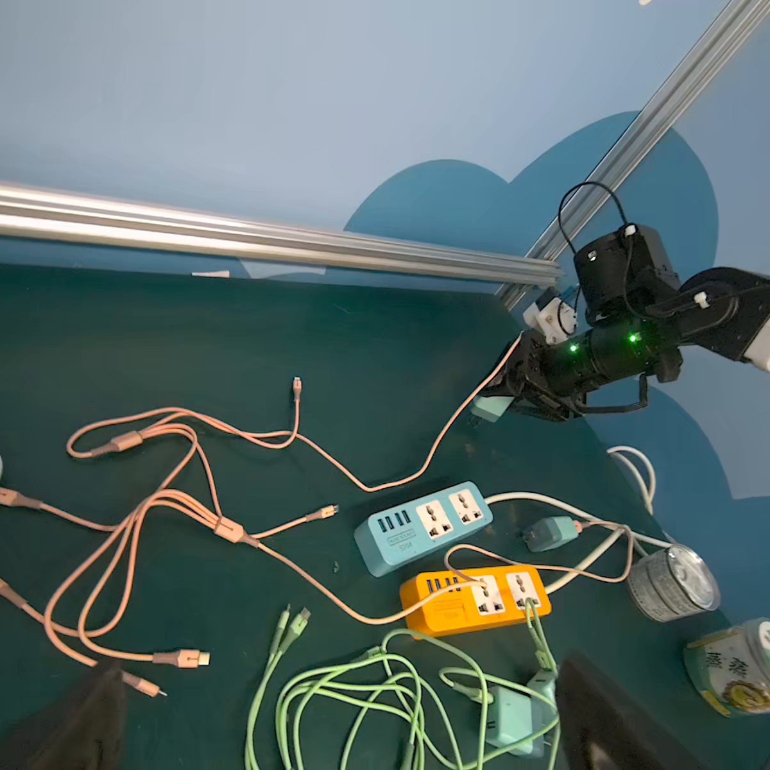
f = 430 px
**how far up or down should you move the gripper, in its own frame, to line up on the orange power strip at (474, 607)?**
down by 9.4 inches

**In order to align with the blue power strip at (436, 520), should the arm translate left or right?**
right

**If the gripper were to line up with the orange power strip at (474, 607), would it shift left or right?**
right

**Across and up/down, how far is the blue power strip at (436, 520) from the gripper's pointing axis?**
right by 3.8 inches and down by 7.6 inches

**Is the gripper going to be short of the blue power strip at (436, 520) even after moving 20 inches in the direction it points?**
no

